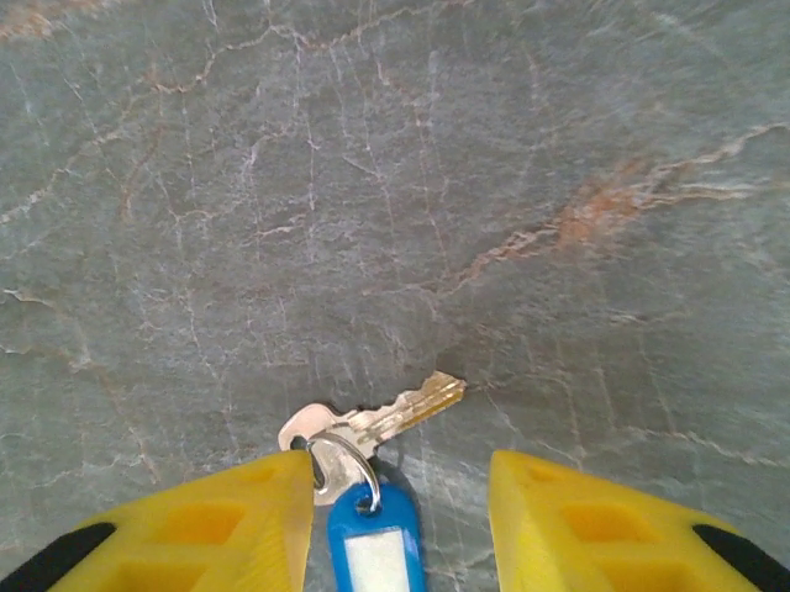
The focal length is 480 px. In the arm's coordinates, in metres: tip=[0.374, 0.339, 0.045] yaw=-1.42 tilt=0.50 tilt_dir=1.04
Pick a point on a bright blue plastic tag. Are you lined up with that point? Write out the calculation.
Bright blue plastic tag: at (374, 548)
Spot straight below the gripper: (437, 429)
Offset right in the picture ≈ -0.015 m
Offset up in the picture ≈ -0.032 m
Picture right, in the arm's axes = (cos(yaw), sin(yaw)) = (cos(-1.42), sin(-1.42)) = (0.150, -0.989)
Picture up, in the arm's axes = (-sin(yaw), cos(yaw)) = (0.989, 0.150)
Move = offset right · picture right + offset up · picture up = -0.015 · (0.150, -0.989) + (-0.032) · (0.989, 0.150) = (-0.034, 0.010) m
New position = tip + move = (0.374, 0.339) + (-0.034, 0.010) = (0.340, 0.349) m
Length of the move = √((-0.034)² + 0.010²) = 0.035 m
Lined up (within 0.02 m)? 0.035 ≥ 0.02, so no
